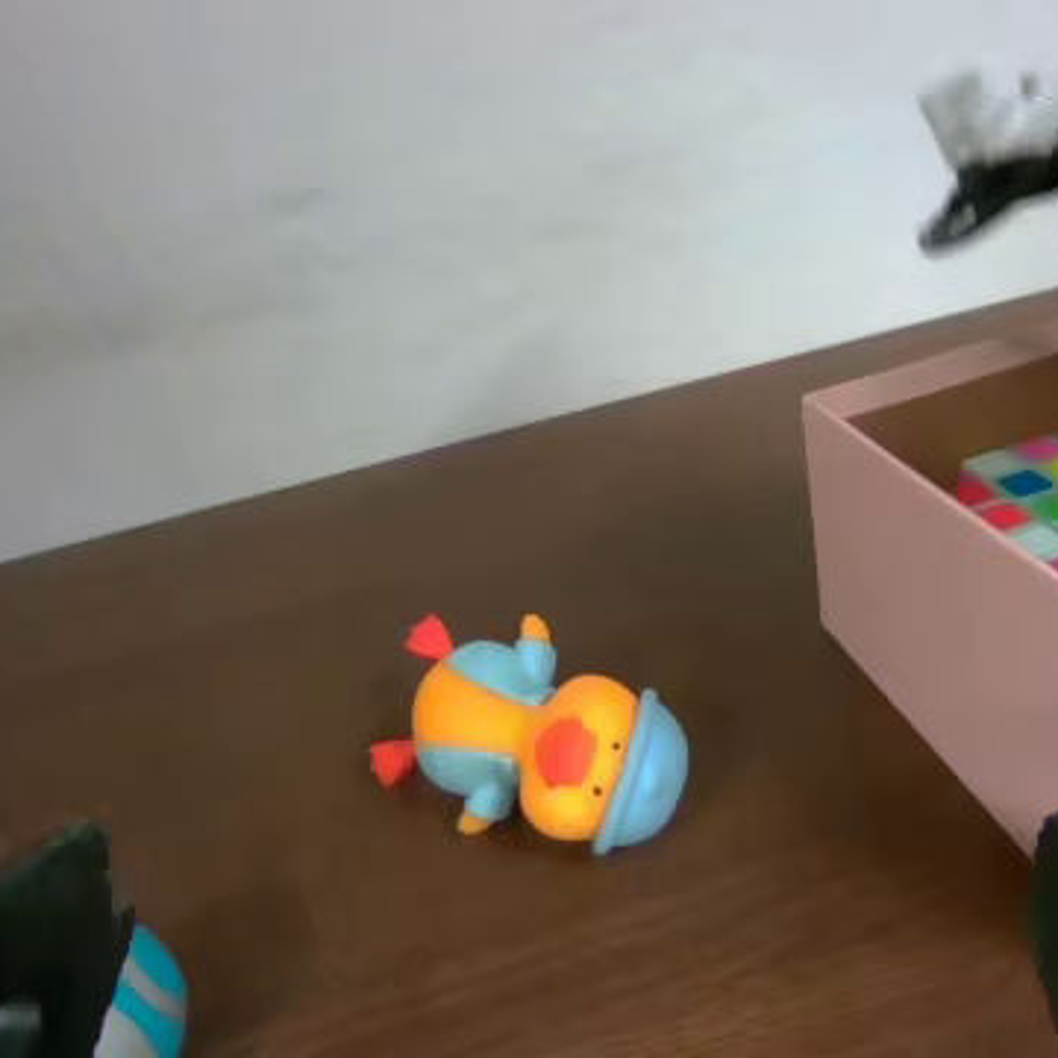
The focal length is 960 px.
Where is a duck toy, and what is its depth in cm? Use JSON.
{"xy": [565, 750], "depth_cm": 29.1}
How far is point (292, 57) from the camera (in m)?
0.507
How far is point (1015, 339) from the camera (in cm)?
35.3
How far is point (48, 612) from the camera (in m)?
0.533
